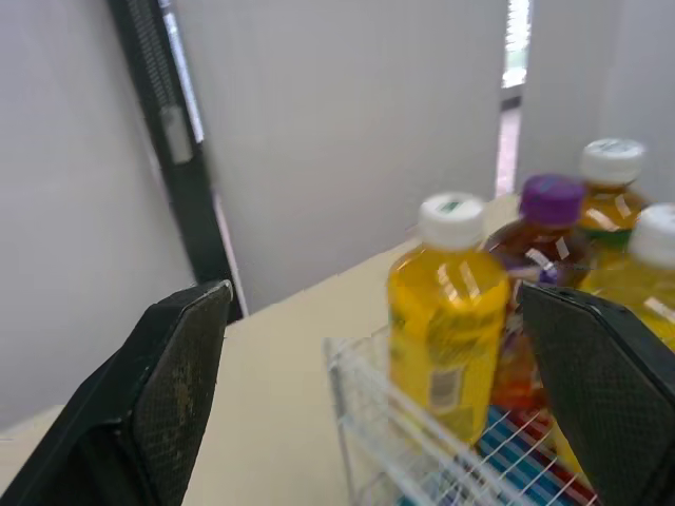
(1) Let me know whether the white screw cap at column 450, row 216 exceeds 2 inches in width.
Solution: Nope
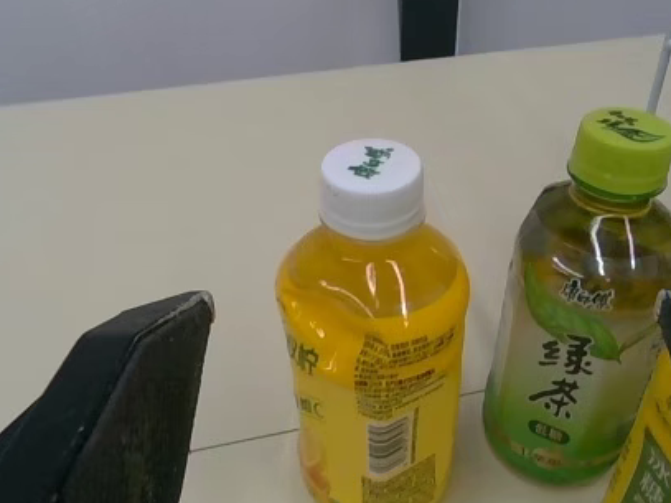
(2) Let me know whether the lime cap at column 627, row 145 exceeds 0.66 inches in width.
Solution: Yep
